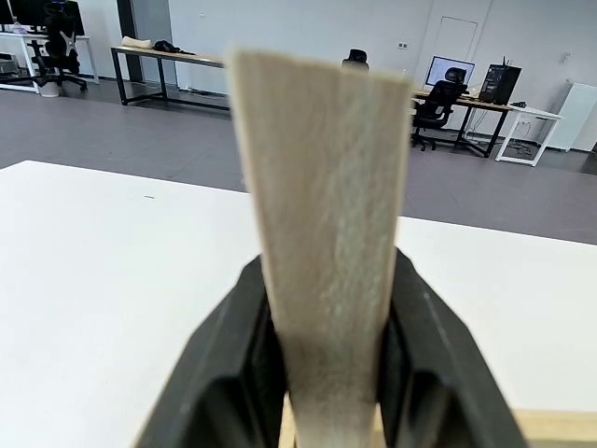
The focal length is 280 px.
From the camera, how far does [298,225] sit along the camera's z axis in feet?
0.17

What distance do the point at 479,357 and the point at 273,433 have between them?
46 millimetres

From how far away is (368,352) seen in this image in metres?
0.06

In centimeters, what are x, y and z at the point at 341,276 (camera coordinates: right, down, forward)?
(0.6, 0.8, 5.5)

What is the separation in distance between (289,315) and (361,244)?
0.02 metres

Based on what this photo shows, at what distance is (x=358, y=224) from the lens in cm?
5.3

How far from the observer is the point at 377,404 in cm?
6.8

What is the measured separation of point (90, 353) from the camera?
252mm

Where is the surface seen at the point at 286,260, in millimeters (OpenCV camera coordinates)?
(-5, 4, 54)

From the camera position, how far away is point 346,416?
71mm

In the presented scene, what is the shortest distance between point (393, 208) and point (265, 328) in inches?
1.36

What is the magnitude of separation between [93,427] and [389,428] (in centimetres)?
25.0

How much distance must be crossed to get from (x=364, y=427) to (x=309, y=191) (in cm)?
6.2

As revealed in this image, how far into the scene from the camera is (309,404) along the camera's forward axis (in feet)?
0.23

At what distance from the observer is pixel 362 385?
65 millimetres

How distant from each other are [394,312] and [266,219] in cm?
3.2

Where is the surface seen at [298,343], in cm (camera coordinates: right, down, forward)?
(-0.3, 2.3, 6.1)

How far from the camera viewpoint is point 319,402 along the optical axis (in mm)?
69
